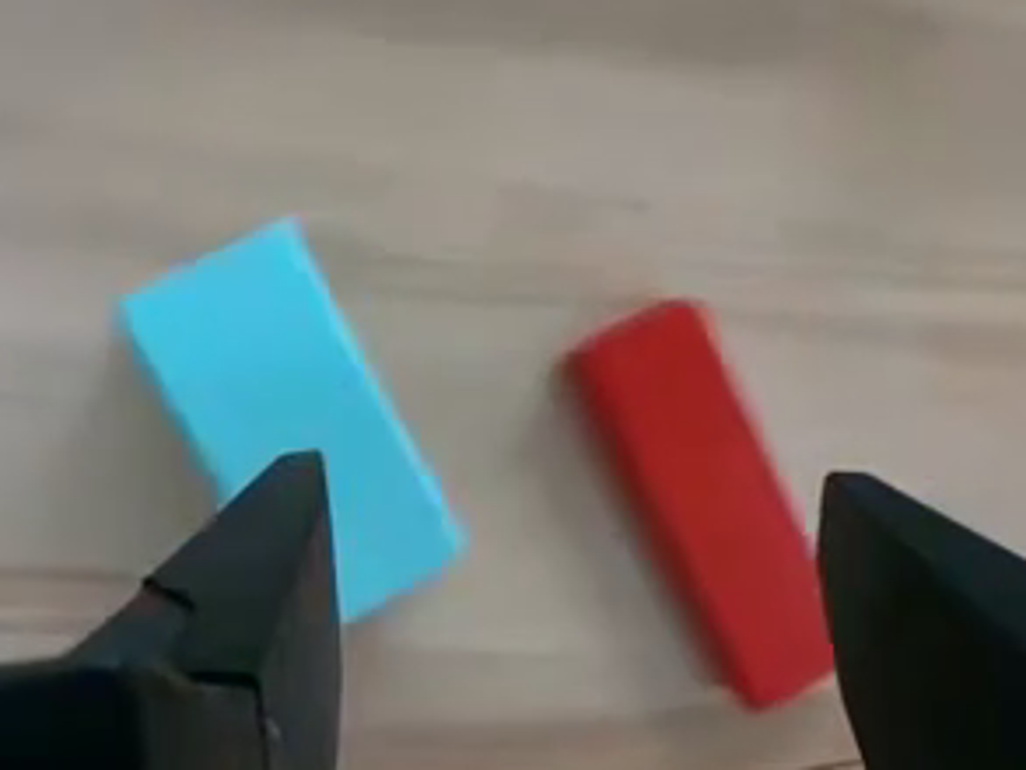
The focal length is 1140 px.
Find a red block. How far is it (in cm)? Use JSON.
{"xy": [649, 376], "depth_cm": 20.3}
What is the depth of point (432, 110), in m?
0.208
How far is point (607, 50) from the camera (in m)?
0.216
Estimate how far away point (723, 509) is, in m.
0.207
